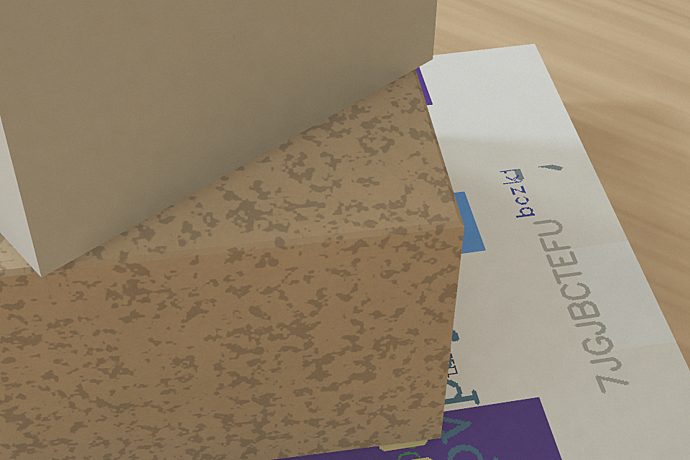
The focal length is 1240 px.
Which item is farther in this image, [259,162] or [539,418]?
[539,418]

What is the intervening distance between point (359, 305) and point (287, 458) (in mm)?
48

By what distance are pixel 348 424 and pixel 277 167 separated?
5.8 cm

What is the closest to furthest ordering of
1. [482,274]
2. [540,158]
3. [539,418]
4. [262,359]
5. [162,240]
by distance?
[162,240]
[262,359]
[539,418]
[482,274]
[540,158]

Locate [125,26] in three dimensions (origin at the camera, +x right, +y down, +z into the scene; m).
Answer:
(-0.032, -0.029, 0.179)

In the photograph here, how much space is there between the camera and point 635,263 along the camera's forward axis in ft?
0.947

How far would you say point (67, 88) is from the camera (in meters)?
0.179

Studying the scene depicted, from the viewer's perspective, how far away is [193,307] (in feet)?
0.698

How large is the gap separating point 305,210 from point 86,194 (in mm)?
37

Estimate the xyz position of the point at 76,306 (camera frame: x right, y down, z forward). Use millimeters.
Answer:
(-45, 13, 208)

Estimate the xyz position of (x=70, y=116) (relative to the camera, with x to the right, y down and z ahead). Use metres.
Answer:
(-0.040, -0.017, 0.182)

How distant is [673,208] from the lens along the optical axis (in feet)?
1.076

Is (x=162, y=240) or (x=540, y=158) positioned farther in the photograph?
(x=540, y=158)

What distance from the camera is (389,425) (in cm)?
24.8

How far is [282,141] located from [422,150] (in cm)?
2.5

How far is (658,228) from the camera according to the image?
32.3 centimetres

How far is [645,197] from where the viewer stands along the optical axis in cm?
33.1

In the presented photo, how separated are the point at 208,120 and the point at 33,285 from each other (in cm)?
3.9

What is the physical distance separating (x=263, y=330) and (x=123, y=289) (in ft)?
0.090

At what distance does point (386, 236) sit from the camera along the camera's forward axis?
0.680 ft

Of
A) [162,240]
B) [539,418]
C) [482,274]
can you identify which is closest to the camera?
[162,240]

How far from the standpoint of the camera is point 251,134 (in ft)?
0.699
